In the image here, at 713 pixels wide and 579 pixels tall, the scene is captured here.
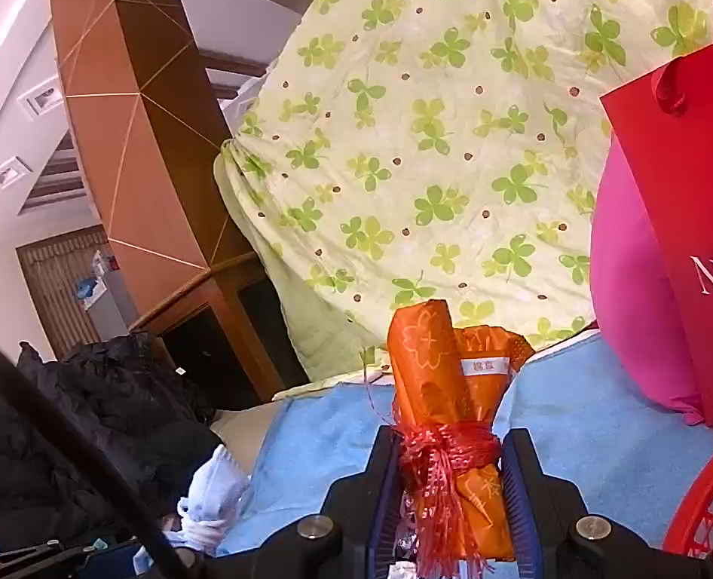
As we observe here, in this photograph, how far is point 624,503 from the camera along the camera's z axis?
319 mm

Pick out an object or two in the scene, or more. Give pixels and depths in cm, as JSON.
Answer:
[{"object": "orange packet", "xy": [452, 388], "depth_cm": 11.3}]

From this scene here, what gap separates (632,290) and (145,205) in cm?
125.8

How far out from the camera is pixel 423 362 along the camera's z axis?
11.6 centimetres

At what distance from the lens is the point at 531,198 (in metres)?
0.962

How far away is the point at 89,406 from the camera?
79.9cm

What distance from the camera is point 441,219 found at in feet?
3.520

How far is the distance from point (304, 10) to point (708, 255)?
3.840m

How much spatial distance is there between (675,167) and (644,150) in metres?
0.035

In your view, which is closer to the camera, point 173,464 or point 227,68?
point 173,464

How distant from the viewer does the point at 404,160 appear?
1098 millimetres

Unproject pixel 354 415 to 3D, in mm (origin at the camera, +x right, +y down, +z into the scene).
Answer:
(-7, 225, 815)

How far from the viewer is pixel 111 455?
71.4 cm

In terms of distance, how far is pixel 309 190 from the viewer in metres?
1.216

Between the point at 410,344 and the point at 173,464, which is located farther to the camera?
the point at 173,464

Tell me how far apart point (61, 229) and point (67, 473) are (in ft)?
14.179

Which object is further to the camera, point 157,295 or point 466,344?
point 157,295

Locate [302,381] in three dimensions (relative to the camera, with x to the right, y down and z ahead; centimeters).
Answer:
(-16.4, 26.9, 134.8)
